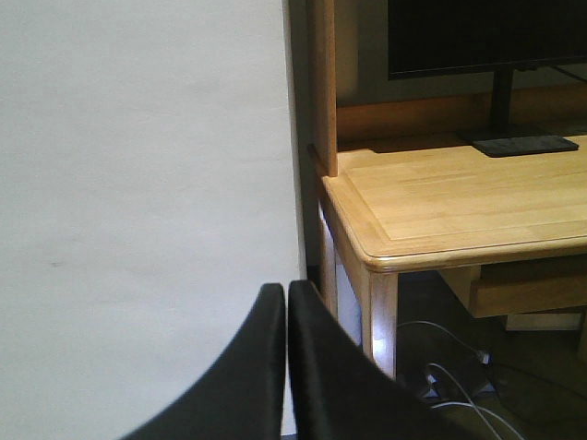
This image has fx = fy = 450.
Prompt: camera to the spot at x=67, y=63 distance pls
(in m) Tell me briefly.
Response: The spot at x=67, y=63 sits 0.707 meters from the camera.

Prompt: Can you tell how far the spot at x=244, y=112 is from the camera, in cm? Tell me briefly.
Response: The spot at x=244, y=112 is at a depth of 76.5 centimeters.

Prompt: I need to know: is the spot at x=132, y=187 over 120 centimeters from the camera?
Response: no

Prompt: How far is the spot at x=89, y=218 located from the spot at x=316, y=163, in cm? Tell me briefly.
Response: distance from the spot at x=89, y=218 to the spot at x=316, y=163 is roughly 43.5 centimeters

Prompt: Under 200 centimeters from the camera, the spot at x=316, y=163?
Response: yes

